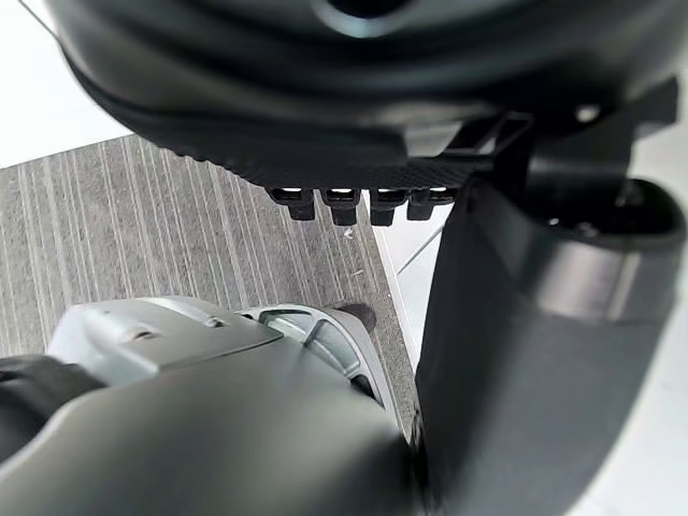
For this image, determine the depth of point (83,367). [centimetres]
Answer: 7 centimetres.
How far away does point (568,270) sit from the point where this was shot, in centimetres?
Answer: 4 centimetres.
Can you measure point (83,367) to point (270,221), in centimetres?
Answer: 56 centimetres.
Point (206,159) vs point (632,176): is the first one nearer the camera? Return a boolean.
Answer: True
